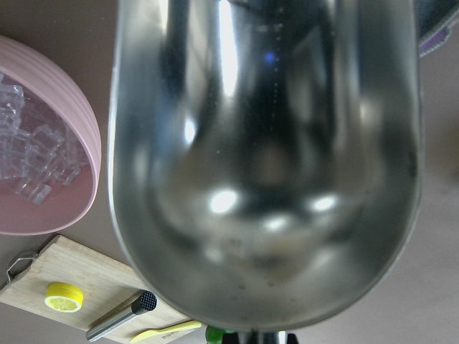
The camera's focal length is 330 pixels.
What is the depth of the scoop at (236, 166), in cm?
12.7
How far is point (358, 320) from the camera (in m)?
0.659
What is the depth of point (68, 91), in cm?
26.4
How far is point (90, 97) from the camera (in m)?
0.337
